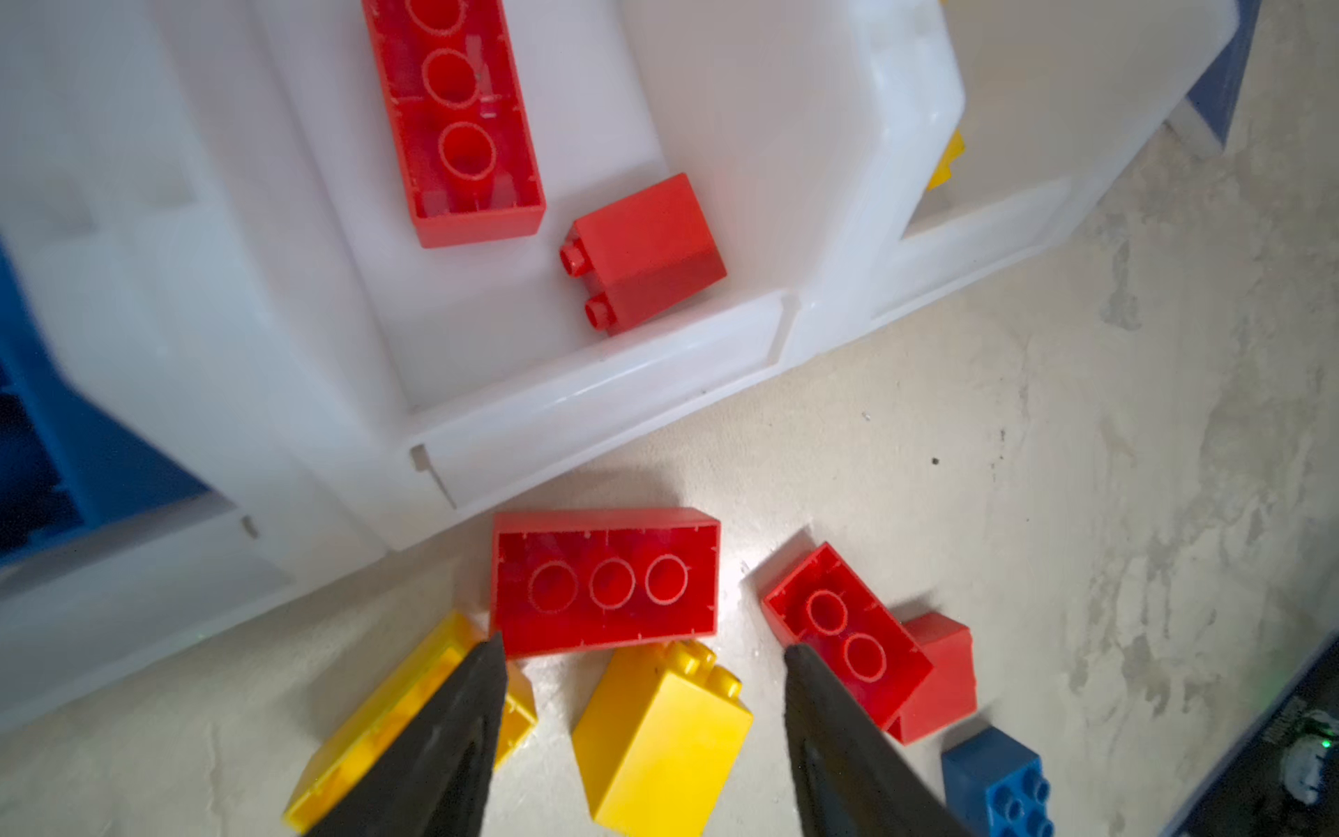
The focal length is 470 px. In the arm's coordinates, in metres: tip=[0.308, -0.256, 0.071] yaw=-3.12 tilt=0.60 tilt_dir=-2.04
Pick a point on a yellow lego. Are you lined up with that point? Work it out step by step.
Yellow lego: at (662, 727)
Spot straight below the gripper: (603, 613)
Gap right in the image: about 0.013 m
Gap up in the image: about -0.025 m
Image right, in the arm's axes = (cos(yaw), sin(yaw)) = (cos(-3.12), sin(-3.12)) = (-1.000, -0.022)
Image up, in the arm's axes = (-sin(yaw), cos(yaw)) = (0.022, -1.000)
Move = gap right * image right + gap up * image up = 0.013 * (-1.000, -0.022) + (-0.025) * (0.022, -1.000) = (-0.014, 0.025) m
Goal = tip + move = (0.308, -0.256) + (-0.014, 0.025) = (0.294, -0.231) m
Distance to move = sqrt((-0.014)^2 + 0.025^2) = 0.029 m
Lined up (within 0.02 m)? 0.029 >= 0.02, so no
